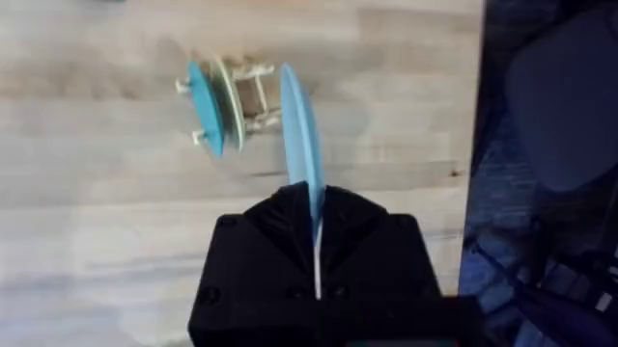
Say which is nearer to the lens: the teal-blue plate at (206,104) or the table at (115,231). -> The teal-blue plate
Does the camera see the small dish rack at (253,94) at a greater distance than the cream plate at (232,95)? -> Yes
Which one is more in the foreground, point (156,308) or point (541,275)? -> Point (156,308)
